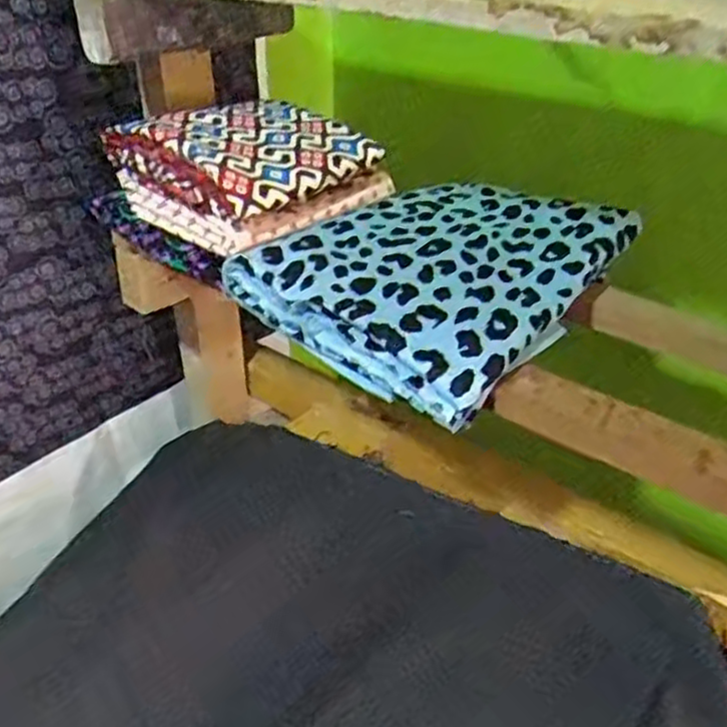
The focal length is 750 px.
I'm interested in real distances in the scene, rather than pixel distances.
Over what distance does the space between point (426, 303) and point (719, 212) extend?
0.38 metres

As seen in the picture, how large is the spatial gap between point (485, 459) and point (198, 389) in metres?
0.33

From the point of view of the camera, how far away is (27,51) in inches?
24.46

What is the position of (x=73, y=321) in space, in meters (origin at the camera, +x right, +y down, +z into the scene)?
(-0.291, -0.042, 0.752)

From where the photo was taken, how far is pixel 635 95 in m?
0.71

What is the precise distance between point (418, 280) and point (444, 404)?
0.11m

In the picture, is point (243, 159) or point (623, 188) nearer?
point (243, 159)

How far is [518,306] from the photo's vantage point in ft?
1.66

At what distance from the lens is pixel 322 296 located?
48.0 centimetres

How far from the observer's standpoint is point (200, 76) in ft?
2.15

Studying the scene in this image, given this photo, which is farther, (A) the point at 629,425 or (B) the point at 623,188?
(B) the point at 623,188

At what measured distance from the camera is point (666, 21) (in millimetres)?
341

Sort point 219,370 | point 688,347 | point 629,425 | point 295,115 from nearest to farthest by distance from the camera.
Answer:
point 629,425
point 688,347
point 295,115
point 219,370

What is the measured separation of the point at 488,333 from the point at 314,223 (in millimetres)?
180

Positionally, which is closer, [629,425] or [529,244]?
[629,425]

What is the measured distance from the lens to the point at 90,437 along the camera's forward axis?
32.37 inches

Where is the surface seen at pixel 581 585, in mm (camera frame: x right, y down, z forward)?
(165, 168, 569)

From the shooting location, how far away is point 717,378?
1.771 feet

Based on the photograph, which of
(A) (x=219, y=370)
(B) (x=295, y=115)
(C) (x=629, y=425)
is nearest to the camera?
(C) (x=629, y=425)

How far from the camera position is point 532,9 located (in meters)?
0.37

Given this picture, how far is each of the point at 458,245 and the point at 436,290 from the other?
0.248 feet

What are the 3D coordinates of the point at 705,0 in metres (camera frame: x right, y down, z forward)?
(0.195, -0.207, 0.428)

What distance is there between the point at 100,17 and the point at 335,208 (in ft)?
0.72
